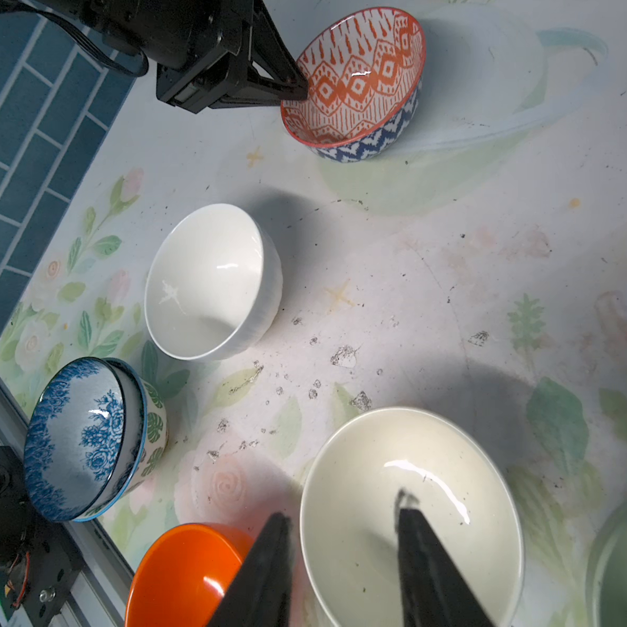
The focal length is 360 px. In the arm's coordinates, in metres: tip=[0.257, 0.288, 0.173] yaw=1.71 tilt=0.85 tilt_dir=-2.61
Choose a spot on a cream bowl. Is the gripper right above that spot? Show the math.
Cream bowl: at (466, 554)
Where the gripper would land: (432, 475)
Error right in the image ≈ 0.018 m
Error up in the image ≈ -0.041 m
Image right, in the arm's axes = (cos(yaw), sin(yaw)) = (cos(1.71), sin(1.71)) = (-0.139, 0.990)
Image up, in the arm's axes = (-sin(yaw), cos(yaw)) = (-0.990, -0.139)
Move = error right × image right + error up × image up = 0.018 × (-0.139, 0.990) + (-0.041) × (-0.990, -0.139) = (0.038, 0.024) m
New position = tip + move = (0.257, 0.288) + (0.038, 0.024) = (0.295, 0.312) m
Length of the move = √(0.038² + 0.024²) = 0.045 m
Lined up (within 0.02 m)? 0.045 ≥ 0.02, so no
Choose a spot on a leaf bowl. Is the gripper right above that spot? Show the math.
Leaf bowl: at (154, 426)
Where the gripper would land: (432, 475)
Error right in the image ≈ -0.214 m
Error up in the image ≈ 0.029 m
Image right, in the arm's axes = (cos(yaw), sin(yaw)) = (cos(1.71), sin(1.71)) = (-0.139, 0.990)
Image up, in the arm's axes = (-sin(yaw), cos(yaw)) = (-0.990, -0.139)
Move = error right × image right + error up × image up = -0.214 × (-0.139, 0.990) + 0.029 × (-0.990, -0.139) = (0.001, -0.216) m
New position = tip + move = (0.257, 0.288) + (0.001, -0.216) = (0.258, 0.072) m
Length of the move = √(0.001² + (-0.216)²) = 0.216 m
Lined up (within 0.02 m)? 0.216 ≥ 0.02, so no
